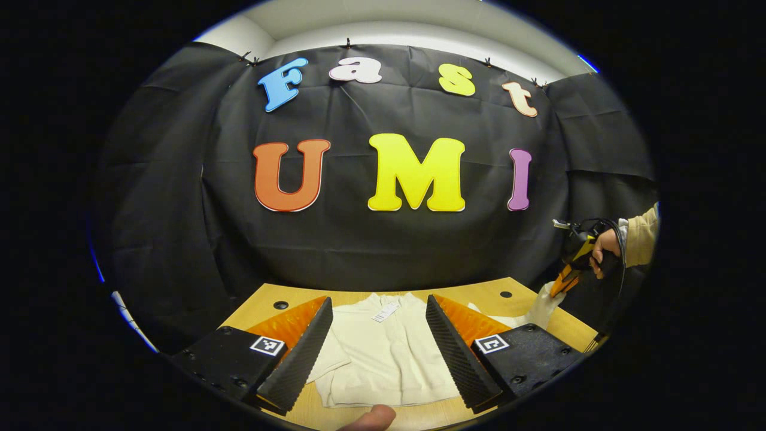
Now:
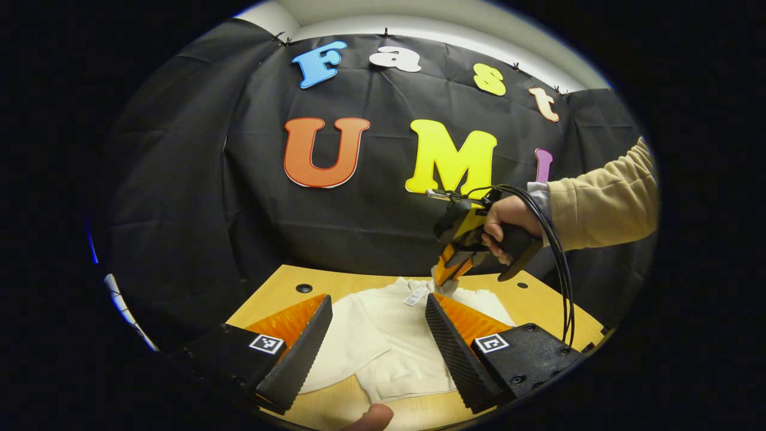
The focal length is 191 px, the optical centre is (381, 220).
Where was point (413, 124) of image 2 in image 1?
[372, 140]
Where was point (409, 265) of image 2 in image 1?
[380, 281]
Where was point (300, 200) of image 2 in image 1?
[272, 224]
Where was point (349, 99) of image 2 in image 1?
[310, 119]
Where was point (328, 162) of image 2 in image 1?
[293, 186]
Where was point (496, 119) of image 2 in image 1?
[465, 122]
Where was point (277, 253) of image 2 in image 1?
[258, 273]
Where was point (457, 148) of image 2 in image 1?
[420, 160]
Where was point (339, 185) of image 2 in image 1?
[306, 208]
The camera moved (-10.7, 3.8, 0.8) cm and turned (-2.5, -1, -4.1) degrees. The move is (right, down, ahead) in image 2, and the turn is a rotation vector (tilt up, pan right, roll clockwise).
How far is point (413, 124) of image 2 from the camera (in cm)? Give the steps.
In image 1: (372, 140)
Lens distortion: too large to triangulate
Depth ≈ 58.2 cm
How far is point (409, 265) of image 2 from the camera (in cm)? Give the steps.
In image 1: (380, 281)
Lens distortion: too large to triangulate
Depth ≈ 67.5 cm
